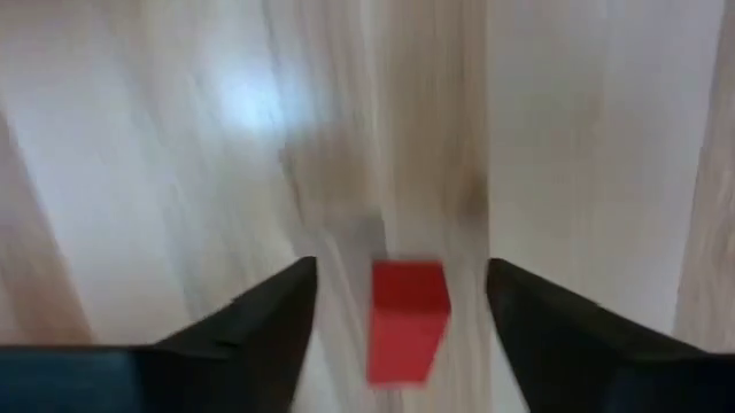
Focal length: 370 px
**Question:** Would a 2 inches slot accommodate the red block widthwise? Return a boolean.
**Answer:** True

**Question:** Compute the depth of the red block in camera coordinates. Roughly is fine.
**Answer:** ~5 inches

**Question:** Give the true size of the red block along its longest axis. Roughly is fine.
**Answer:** ~2 inches

